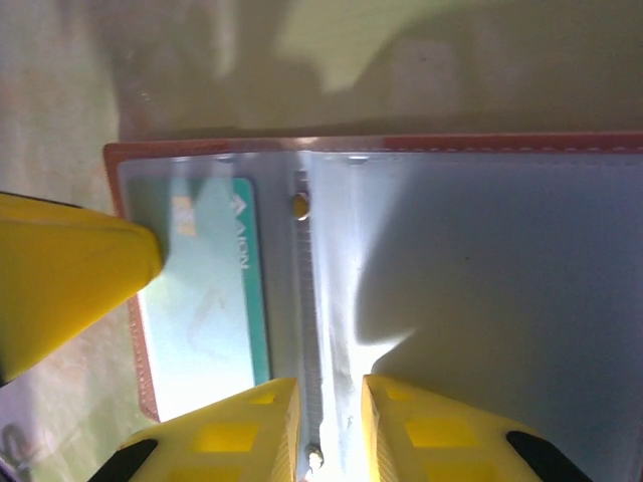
Q1. Estimate the camera's range to the surface at 202,452. Answer in centimeters. Answer in a sentence.
A1. That's 6.1 centimeters.

Q2. What's the range from the camera to the surface at 47,219 (centimeters)? Tell me briefly.
A2. Somewhere near 8.6 centimeters.

Q3. i need the depth for the surface at 284,134
Answer in centimeters. Tell me briefly.
A3. About 9.5 centimeters.

Q4. Could you work out the distance between the surface at 481,112 and the surface at 291,450 (centimeters)? Tell me briefly.
A4. Around 7.5 centimeters, point to point.

